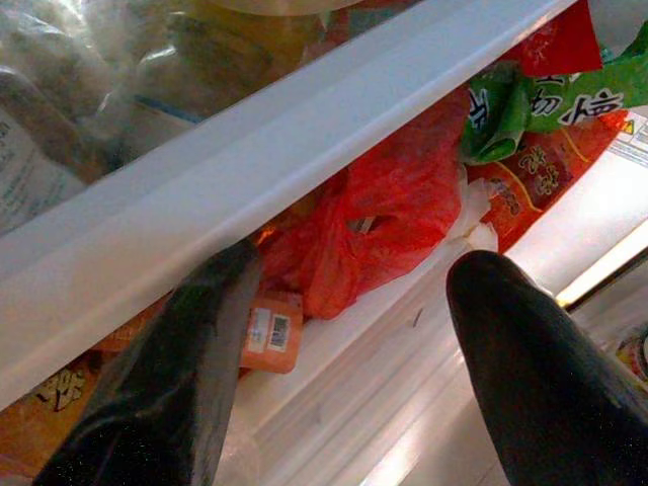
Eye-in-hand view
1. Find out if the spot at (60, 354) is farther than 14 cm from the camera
No
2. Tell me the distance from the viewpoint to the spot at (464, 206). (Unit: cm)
About 27.0 cm from the camera.
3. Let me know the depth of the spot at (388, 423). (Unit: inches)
Looks like 21.2 in.
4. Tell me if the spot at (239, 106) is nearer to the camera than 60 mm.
No
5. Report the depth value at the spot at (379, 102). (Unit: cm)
It's roughly 11.0 cm from the lens.
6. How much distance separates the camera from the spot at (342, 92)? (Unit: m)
Approximately 0.110 m.
